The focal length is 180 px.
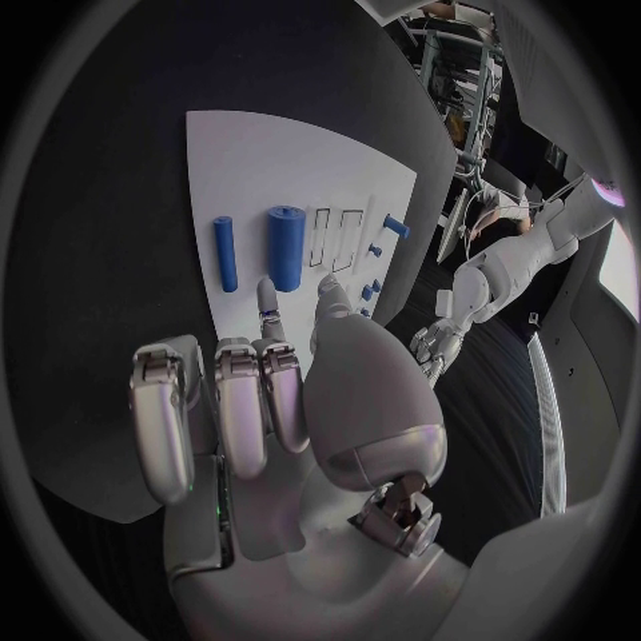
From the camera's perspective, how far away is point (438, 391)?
936 millimetres

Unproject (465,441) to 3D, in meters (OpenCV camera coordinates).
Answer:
(0.870, 0.564, 0.743)

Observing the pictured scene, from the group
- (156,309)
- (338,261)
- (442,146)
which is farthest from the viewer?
(442,146)

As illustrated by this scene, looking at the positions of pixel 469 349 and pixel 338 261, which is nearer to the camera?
pixel 338 261

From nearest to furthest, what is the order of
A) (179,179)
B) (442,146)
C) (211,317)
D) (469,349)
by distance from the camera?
(179,179) → (211,317) → (442,146) → (469,349)

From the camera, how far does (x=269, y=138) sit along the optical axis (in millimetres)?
112

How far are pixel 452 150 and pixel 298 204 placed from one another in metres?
0.61

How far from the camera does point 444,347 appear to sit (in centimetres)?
34.8

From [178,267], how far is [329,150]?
0.546ft

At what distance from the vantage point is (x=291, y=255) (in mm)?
152

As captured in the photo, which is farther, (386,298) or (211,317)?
(386,298)

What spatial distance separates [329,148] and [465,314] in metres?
0.36

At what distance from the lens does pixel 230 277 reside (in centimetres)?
13.9

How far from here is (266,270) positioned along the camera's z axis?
180 mm

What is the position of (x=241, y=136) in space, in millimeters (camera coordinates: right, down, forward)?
(-55, -108, 99)

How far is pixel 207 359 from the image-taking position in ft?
0.59

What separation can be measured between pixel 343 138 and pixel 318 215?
7.7 centimetres

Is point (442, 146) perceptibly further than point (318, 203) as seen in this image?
Yes

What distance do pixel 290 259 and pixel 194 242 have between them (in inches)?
3.23

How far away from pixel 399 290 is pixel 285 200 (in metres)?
0.59

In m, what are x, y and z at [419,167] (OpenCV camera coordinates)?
(0.222, -0.263, 0.295)

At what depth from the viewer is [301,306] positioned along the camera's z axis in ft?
0.81

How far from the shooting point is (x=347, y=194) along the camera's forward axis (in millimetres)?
200
